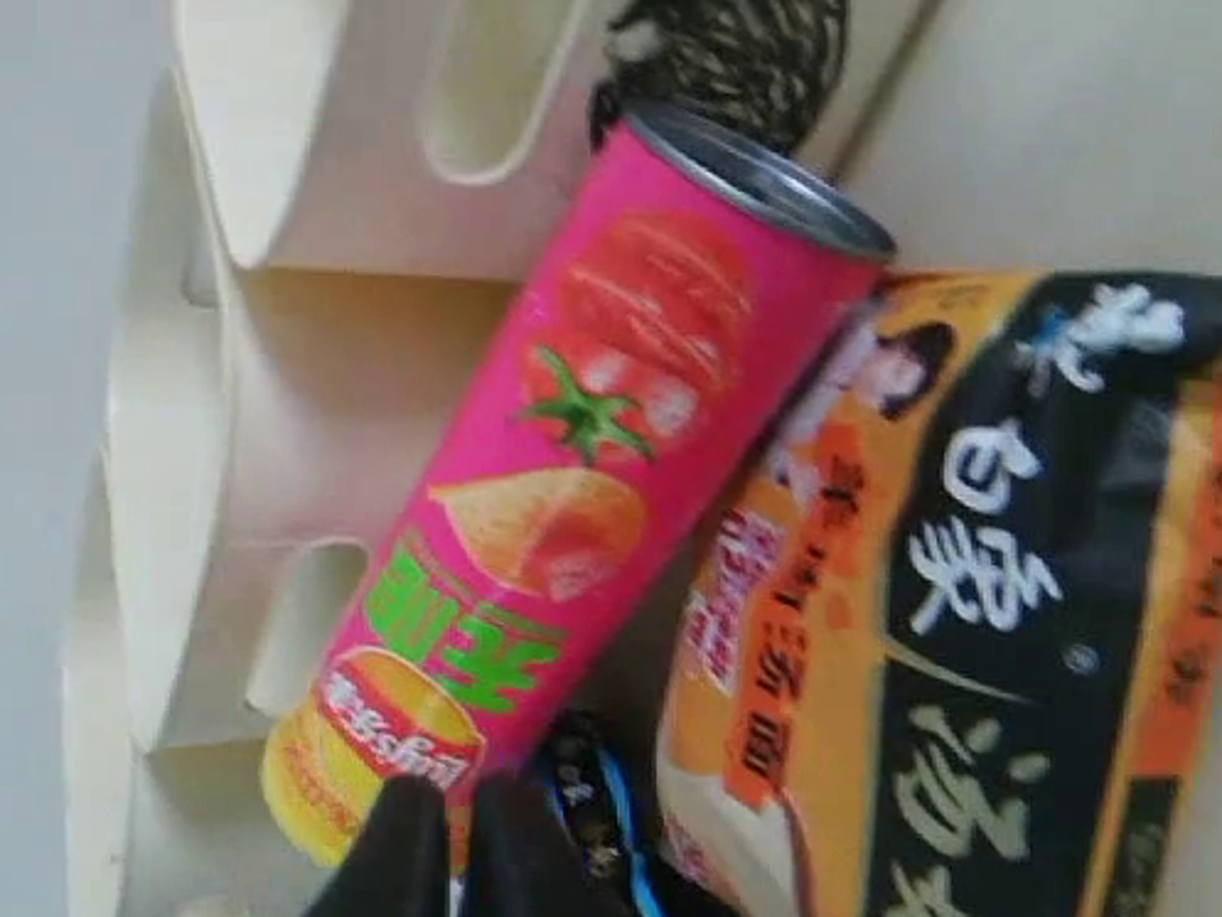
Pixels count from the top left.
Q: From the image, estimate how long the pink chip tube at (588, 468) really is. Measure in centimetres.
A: The true length of the pink chip tube at (588, 468), not its pixel size, is 21.7 centimetres.
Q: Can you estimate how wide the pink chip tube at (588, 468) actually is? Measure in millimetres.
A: To grasp the pink chip tube at (588, 468), the gripper must open about 62 millimetres.
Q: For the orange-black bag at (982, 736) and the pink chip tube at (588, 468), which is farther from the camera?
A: Of the orange-black bag at (982, 736) and the pink chip tube at (588, 468), the camera is farther from the pink chip tube.
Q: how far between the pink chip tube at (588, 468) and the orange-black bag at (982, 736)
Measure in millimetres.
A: The estimated distance from the orange-black bag at (982, 736) to the pink chip tube at (588, 468) is 102 millimetres.
